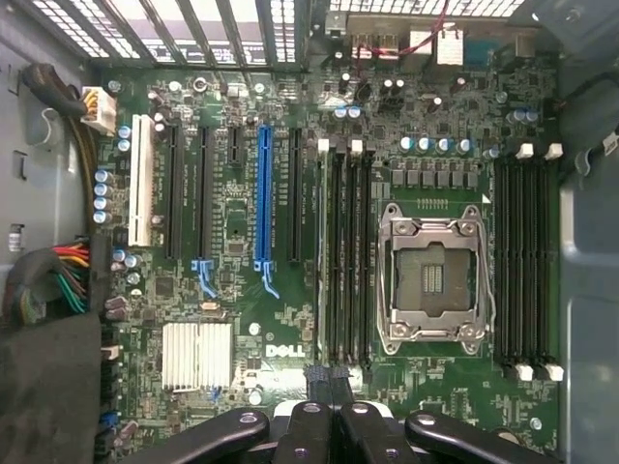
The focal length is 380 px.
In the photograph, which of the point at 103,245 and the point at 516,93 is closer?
the point at 103,245

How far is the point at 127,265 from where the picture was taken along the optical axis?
9.80 inches

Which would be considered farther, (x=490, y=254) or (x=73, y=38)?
(x=490, y=254)

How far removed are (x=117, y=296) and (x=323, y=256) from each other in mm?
142

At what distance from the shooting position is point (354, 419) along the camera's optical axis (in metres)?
0.094

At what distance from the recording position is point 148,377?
0.835ft

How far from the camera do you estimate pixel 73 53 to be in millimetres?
241

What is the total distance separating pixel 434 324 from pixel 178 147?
21.0cm

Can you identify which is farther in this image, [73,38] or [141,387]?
[141,387]

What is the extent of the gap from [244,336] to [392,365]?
4.05 inches

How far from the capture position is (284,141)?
0.263m

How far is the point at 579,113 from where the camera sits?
0.819 ft

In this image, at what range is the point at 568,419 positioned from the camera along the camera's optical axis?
256mm

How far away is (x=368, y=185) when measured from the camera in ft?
0.853

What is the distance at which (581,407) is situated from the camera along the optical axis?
9.66 inches

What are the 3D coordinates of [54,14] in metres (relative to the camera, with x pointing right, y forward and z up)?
(-0.136, 0.202, 0.119)

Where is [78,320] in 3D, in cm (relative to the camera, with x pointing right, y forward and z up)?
(-12.8, 21.0, -4.7)

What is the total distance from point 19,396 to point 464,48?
320 mm

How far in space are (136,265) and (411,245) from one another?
184 millimetres

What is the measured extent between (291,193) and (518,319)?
0.178m

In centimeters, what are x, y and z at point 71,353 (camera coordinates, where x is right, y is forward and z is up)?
(-12.7, 20.2, -6.3)
